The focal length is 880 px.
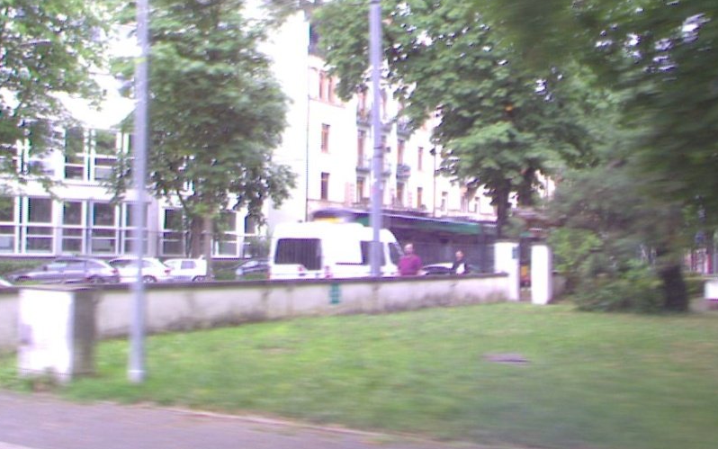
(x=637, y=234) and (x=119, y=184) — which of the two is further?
(x=119, y=184)

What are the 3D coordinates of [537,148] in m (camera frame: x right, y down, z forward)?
(5.98, -2.41, 29.28)

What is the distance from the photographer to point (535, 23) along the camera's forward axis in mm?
8170

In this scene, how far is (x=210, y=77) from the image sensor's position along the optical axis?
21124 mm

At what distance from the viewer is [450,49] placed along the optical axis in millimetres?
35544

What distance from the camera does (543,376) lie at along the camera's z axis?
895 centimetres

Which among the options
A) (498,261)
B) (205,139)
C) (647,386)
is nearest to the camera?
(647,386)

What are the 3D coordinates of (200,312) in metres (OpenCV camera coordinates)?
(-2.50, 1.34, 14.09)

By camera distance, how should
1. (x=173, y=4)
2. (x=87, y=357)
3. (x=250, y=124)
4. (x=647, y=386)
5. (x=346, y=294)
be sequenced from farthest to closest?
(x=250, y=124)
(x=346, y=294)
(x=87, y=357)
(x=647, y=386)
(x=173, y=4)

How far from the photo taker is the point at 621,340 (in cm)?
1351

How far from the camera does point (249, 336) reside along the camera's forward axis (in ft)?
42.5

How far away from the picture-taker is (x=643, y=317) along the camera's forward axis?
1929cm

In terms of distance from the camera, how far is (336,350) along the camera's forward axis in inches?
468

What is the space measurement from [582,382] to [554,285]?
20719mm

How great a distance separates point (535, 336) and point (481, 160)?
1521 centimetres

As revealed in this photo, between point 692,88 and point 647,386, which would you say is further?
point 692,88

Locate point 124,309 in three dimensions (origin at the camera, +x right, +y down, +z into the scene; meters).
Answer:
(-3.33, 1.18, 12.74)

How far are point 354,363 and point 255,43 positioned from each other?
1204 centimetres

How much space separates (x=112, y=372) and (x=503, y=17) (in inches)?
213

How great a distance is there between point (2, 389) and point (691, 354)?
8.68 m

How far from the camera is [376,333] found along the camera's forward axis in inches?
552

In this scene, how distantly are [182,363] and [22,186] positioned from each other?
3792 centimetres
